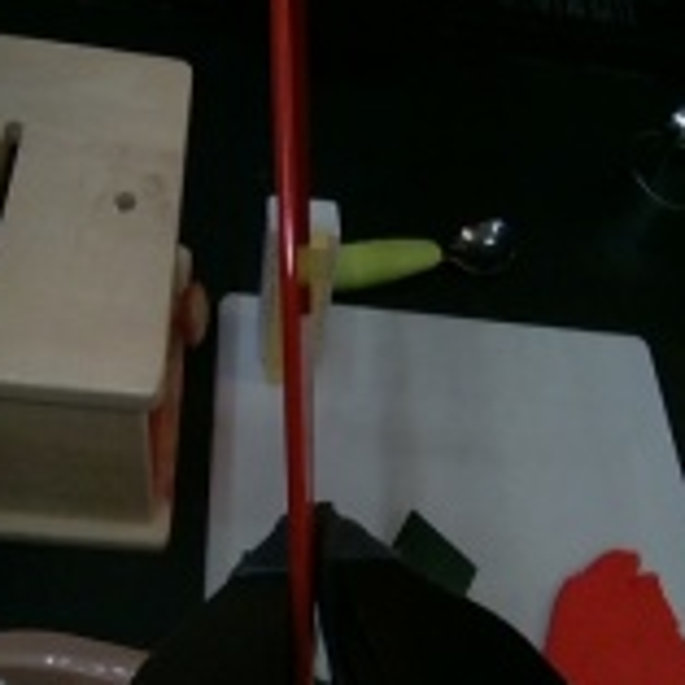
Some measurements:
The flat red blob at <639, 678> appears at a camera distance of 33.8 centimeters.
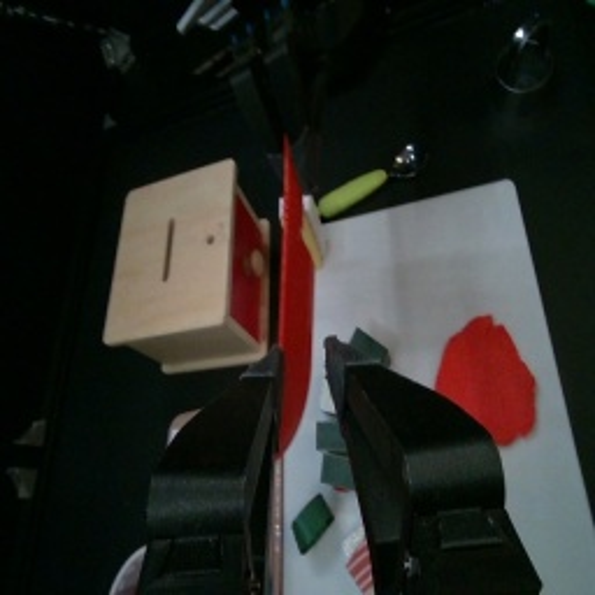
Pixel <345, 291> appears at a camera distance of 43.0 centimeters.
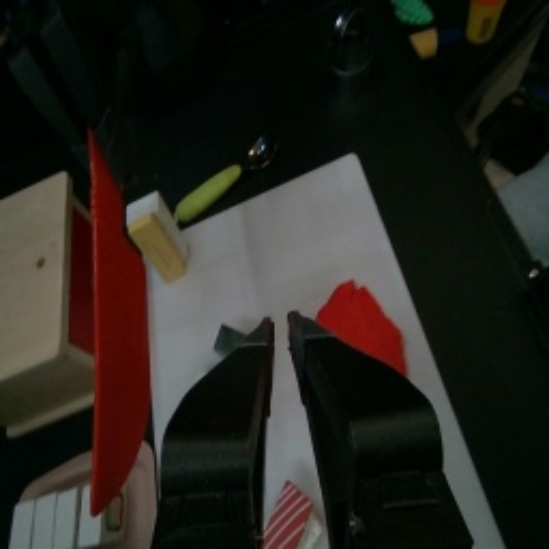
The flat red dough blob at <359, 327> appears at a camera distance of 32.1 centimeters.
